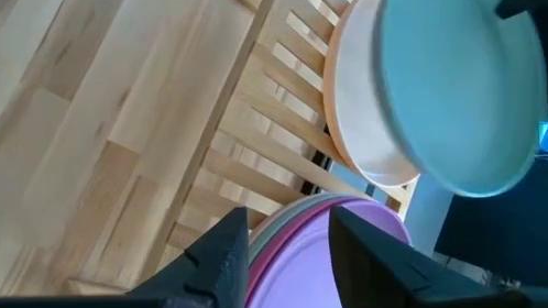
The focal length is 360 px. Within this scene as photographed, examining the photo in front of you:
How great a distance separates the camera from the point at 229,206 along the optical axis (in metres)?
0.251

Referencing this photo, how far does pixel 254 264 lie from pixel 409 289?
0.162 metres

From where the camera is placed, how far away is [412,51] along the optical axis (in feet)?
0.926

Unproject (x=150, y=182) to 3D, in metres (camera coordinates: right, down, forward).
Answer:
(-0.136, 0.031, 0.384)

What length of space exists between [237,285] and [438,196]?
265.3cm

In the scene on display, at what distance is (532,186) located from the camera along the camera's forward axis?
2355 millimetres

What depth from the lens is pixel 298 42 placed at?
0.276 metres

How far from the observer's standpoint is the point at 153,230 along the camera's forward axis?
39.2cm

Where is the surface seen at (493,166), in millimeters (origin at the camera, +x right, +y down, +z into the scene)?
(183, 11, 304)

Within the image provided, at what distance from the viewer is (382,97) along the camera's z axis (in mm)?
266

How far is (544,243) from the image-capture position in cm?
217.4

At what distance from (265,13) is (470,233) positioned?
2614 mm

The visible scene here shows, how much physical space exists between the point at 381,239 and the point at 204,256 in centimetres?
4.0

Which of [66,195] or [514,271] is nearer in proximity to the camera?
[66,195]

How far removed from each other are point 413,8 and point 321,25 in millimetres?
70

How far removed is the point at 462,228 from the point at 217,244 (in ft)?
9.052

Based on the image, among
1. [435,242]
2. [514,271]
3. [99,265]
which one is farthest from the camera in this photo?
[435,242]

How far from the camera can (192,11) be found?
0.395 metres

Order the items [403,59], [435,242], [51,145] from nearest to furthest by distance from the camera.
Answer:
[403,59]
[51,145]
[435,242]

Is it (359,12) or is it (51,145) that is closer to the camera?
(359,12)

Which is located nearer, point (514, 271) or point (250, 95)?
point (250, 95)

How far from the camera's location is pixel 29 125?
0.309m

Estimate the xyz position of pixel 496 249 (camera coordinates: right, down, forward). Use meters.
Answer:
(1.414, 0.606, 2.298)
